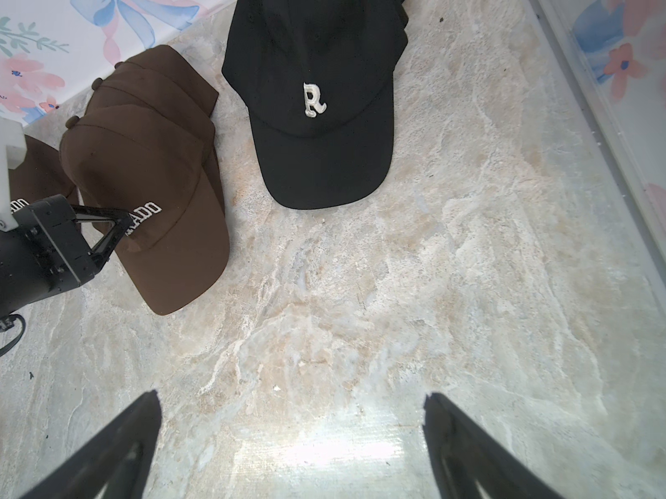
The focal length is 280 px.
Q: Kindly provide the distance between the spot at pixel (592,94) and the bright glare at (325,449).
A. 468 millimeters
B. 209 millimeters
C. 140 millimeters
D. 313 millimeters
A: A
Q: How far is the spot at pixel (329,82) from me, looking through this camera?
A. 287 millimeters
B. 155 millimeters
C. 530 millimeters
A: A
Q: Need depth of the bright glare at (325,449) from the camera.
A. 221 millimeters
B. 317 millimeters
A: B
